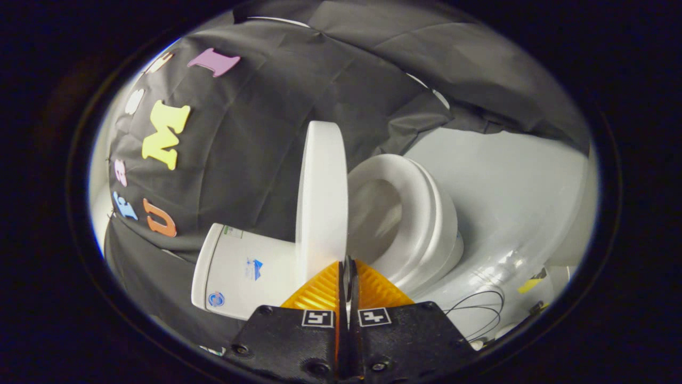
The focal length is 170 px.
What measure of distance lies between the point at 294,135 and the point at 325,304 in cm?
88.3

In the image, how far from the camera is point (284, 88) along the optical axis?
64.1 cm

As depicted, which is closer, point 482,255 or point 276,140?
point 482,255

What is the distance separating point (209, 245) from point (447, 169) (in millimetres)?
980

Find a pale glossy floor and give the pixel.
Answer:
(511, 182)

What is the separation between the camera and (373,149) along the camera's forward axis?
101.0 centimetres

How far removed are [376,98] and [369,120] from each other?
15.4 cm

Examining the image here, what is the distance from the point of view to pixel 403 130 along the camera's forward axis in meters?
0.921

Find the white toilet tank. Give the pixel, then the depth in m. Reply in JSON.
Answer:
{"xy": [240, 269], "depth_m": 0.369}

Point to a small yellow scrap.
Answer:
(531,282)

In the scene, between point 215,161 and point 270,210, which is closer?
point 215,161

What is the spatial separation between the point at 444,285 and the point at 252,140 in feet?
3.589

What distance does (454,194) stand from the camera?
600 mm

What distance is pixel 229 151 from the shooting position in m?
0.705

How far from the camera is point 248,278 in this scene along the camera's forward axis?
14.20 inches

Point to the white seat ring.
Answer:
(427, 213)

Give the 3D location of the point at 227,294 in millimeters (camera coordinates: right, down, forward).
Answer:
(-296, 287, 270)

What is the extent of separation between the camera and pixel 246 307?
0.897ft

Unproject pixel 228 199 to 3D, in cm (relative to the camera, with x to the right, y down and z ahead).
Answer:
(-68.9, 3.6, 83.4)

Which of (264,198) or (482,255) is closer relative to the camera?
(482,255)

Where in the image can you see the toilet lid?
[322,197]

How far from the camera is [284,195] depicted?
98.1cm

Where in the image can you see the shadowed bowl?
[378,218]
